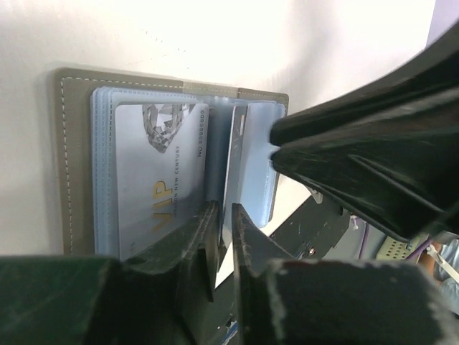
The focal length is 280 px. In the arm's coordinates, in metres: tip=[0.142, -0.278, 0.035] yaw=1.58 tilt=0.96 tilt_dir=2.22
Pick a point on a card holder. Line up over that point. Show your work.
Card holder: pixel (87, 170)
Spot straight below the gripper: (199, 195)
Gap right in the picture ≈ -0.056 m
Gap up in the picture ≈ 0.030 m
Picture right, in the arm's axes = (cos(yaw), sin(yaw)) = (cos(1.58), sin(1.58)) = (-0.009, 1.000)
Picture up, in the arm's axes = (-sin(yaw), cos(yaw)) = (-1.000, -0.009)
Move = gap right × picture right + gap up × picture up = -0.056 × (-0.009, 1.000) + 0.030 × (-1.000, -0.009) = (-0.029, -0.056) m
Target = tip + move = (0.142, -0.278) + (-0.029, -0.056) = (0.113, -0.334) m
Length of the move = √((-0.029)² + (-0.056)²) = 0.063 m
Lined up already (within 0.02 m)? 0.063 ≥ 0.02, so no
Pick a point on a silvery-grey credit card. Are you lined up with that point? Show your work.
Silvery-grey credit card: pixel (161, 138)
Spot straight below the gripper: (199, 195)
Gap right in the picture ≈ -0.024 m
Gap up in the picture ≈ 0.038 m
Picture right, in the arm's axes = (cos(yaw), sin(yaw)) = (cos(1.58), sin(1.58)) = (-0.009, 1.000)
Picture up, in the arm's axes = (-sin(yaw), cos(yaw)) = (-1.000, -0.009)
Move = gap right × picture right + gap up × picture up = -0.024 × (-0.009, 1.000) + 0.038 × (-1.000, -0.009) = (-0.038, -0.024) m
Target = tip + move = (0.142, -0.278) + (-0.038, -0.024) = (0.104, -0.302) m
Length of the move = √((-0.038)² + (-0.024)²) = 0.045 m
Lined up (within 0.02 m)? 0.045 ≥ 0.02, so no
